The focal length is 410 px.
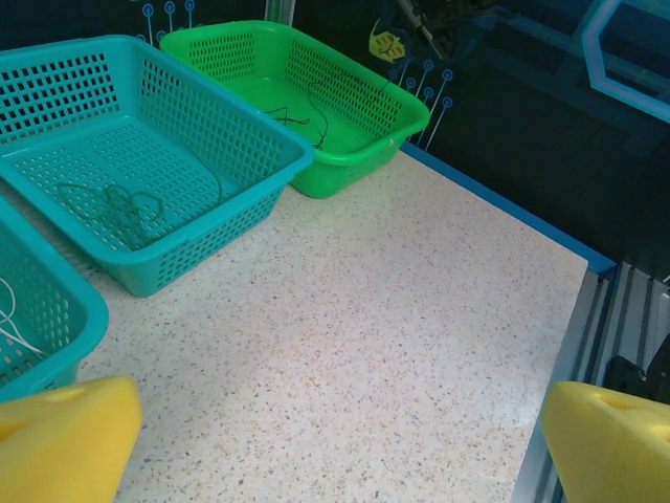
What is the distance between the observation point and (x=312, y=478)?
329mm

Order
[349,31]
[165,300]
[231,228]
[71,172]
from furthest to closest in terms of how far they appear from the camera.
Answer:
[349,31] → [71,172] → [231,228] → [165,300]

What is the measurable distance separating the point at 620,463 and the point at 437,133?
2.306 feet

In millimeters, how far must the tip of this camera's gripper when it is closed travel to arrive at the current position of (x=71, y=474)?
53

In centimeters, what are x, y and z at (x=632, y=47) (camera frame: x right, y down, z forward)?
(37.3, -25.5, 50.6)

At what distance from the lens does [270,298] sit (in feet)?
1.45

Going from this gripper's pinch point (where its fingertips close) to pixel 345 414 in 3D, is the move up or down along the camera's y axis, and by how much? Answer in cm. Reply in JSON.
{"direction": "down", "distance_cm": 11.5}

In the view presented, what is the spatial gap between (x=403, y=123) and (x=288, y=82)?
0.832ft

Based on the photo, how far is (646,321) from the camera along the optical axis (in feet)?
1.80

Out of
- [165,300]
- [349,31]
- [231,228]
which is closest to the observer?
[165,300]

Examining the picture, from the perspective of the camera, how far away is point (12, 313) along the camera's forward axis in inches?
13.84

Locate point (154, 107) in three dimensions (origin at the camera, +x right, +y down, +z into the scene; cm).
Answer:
(-25.8, -20.5, 57.8)

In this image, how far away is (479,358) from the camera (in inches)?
17.55

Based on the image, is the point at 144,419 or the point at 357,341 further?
the point at 357,341

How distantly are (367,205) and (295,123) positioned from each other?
0.695 ft

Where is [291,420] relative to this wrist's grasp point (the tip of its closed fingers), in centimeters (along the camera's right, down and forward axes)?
(-3.9, 11.5, 26.4)

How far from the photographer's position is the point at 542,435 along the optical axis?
0.40 metres

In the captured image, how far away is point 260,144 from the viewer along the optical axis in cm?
49.8

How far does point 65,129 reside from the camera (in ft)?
1.72

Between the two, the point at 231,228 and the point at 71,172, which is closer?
the point at 231,228

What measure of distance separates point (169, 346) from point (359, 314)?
19.7cm

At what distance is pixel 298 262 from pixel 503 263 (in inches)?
11.31

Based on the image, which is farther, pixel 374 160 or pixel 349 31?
pixel 349 31

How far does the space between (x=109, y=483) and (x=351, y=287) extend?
1.302 feet

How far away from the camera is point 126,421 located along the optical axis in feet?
0.29

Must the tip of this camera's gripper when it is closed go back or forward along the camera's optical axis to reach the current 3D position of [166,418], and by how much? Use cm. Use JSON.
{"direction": "forward", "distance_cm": 24.3}

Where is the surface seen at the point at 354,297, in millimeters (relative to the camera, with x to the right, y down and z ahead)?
(22, 53, 467)
